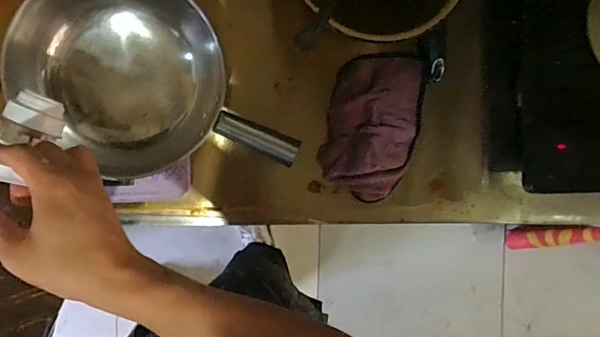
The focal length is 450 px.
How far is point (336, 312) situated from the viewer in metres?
1.440

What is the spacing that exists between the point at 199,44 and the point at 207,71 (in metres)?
0.030

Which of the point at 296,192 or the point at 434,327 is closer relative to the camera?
the point at 296,192

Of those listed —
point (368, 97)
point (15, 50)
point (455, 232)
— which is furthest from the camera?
point (455, 232)

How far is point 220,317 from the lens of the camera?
31.4 cm

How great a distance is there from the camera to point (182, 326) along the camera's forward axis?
30.5cm

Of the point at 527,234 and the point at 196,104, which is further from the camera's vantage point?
the point at 527,234

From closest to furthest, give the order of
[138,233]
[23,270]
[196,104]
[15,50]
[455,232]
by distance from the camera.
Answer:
[23,270], [15,50], [196,104], [138,233], [455,232]

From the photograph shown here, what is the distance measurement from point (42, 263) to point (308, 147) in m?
0.379

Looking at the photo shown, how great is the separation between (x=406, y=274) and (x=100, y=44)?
121.3cm

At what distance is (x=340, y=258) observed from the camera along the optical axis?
1.432 m

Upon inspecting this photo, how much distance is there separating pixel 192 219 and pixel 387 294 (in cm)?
103.1

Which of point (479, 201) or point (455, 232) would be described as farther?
point (455, 232)

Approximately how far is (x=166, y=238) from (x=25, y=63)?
3.267 ft

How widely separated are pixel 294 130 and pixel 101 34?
0.875ft

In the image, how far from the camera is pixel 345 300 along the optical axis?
1.439 meters

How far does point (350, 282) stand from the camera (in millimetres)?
1446

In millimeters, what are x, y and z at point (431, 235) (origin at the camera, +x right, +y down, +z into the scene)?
(417, 214, 1453)

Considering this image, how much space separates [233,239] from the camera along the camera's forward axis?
1370 mm

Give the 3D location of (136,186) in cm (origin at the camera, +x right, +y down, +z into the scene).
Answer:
(-20.1, 2.2, 54.2)

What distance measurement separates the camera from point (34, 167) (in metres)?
0.296

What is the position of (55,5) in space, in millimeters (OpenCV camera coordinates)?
(-242, -162, 432)

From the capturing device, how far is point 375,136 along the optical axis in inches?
22.54
